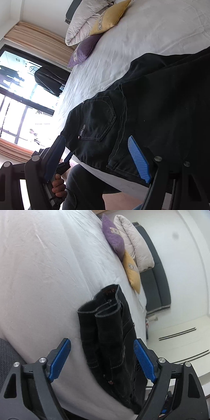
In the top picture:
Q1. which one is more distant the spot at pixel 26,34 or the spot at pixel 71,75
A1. The spot at pixel 26,34.

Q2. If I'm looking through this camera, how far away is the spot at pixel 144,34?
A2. ~0.33 m.

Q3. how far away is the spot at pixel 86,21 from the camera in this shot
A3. ~1.19 m.

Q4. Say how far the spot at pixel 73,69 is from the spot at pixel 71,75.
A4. ~0.14 m.

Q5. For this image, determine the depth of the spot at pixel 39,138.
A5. ~2.92 m.

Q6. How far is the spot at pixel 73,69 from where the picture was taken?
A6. ~1.42 m.

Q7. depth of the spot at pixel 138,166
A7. ~0.08 m.

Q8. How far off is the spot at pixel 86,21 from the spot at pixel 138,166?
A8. ~1.66 m.

